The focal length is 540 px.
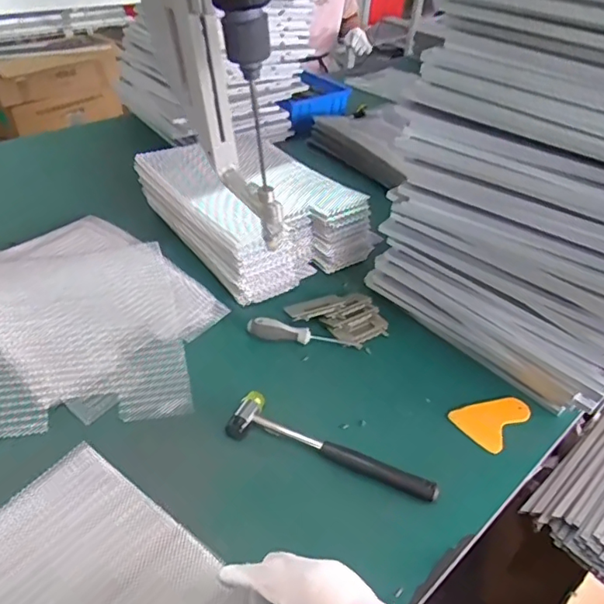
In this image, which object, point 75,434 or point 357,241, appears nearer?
point 75,434

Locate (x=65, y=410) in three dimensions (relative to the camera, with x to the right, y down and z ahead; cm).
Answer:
(-27.2, 12.5, 61.8)

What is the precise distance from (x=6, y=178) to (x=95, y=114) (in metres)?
1.391

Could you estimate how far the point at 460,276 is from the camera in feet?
2.342

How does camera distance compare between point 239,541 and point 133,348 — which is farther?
point 133,348

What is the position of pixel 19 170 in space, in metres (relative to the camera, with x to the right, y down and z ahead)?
(-0.557, -0.260, 1.060)

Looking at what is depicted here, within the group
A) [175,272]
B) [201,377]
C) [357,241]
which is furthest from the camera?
[357,241]

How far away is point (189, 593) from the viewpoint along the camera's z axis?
1.649 ft

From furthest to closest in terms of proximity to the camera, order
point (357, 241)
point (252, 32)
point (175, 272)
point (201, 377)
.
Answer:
1. point (357, 241)
2. point (175, 272)
3. point (201, 377)
4. point (252, 32)

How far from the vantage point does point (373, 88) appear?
180.4cm

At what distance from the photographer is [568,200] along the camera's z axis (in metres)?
0.533

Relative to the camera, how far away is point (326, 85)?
146.2cm

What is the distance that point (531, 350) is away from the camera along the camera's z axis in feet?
2.188

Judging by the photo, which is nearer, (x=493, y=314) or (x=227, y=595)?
(x=227, y=595)

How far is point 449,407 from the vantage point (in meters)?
0.684

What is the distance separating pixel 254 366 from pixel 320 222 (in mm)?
272

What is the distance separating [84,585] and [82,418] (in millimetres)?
186

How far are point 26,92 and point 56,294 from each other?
183.3 cm

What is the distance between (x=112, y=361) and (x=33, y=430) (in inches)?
4.79

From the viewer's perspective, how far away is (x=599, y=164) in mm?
508

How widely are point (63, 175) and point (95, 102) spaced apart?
1393 millimetres

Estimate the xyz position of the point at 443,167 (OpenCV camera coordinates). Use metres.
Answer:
(0.159, -0.151, 0.603)

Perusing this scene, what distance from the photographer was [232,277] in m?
0.785
